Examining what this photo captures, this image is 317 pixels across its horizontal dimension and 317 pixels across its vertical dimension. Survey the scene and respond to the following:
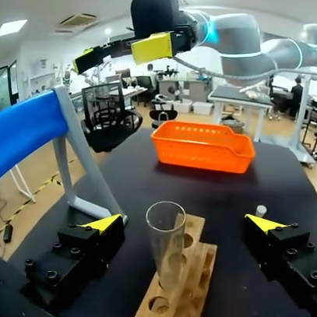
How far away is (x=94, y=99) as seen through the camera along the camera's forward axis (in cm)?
153.1

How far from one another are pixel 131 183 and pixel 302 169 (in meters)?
0.57

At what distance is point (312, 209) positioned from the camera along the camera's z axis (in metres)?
0.27

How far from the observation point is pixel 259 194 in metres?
0.35

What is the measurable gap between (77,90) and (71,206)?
199.43 inches

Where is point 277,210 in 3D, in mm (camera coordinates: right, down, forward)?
(272, 125, 297)

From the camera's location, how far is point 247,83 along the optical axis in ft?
1.01

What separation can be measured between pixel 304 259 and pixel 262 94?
6.545 feet

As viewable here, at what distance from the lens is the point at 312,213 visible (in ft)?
0.84

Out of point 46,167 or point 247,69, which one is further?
point 46,167

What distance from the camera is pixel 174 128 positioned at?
573 mm

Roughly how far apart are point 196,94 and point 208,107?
0.50m

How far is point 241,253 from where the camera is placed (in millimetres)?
232

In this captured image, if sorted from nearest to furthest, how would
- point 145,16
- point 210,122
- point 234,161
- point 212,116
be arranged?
point 145,16 < point 234,161 < point 210,122 < point 212,116

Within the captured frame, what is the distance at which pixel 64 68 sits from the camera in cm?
376.5

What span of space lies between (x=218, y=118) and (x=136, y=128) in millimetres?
931

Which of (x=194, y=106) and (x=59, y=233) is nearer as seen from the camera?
(x=59, y=233)

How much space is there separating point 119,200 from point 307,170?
2.29 meters

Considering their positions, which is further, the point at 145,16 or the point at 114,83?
the point at 114,83

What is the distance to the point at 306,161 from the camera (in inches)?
60.25

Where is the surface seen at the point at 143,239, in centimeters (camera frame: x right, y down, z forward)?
(-3.2, 15.3, 28.7)

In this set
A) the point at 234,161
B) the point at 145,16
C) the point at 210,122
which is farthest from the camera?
the point at 210,122

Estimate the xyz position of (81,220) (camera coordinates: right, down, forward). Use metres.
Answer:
(-0.177, 0.137, 0.324)
